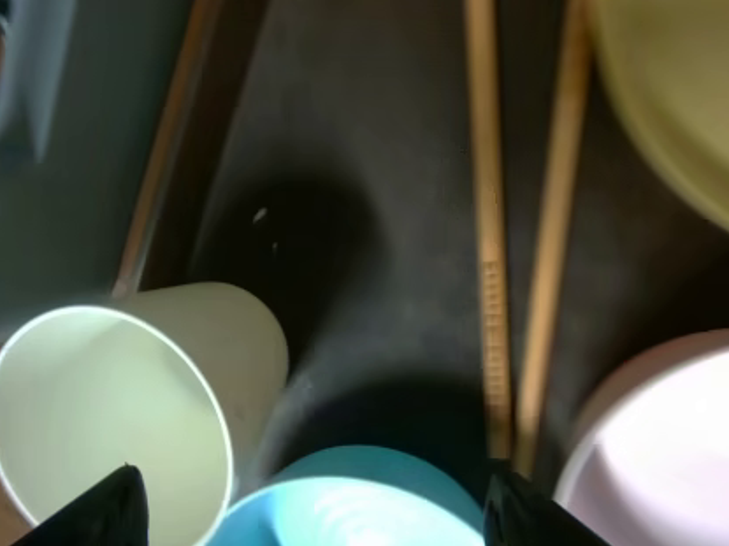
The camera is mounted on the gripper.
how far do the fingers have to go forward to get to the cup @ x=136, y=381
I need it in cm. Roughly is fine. Along the tool axis, the cup @ x=136, y=381 sits beyond the tool tip by 10 cm.
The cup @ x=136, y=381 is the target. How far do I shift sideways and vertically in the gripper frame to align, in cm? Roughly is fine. The in-plane displacement from the gripper axis to the cup @ x=136, y=381 amounts to 6 cm to the left and 4 cm down.
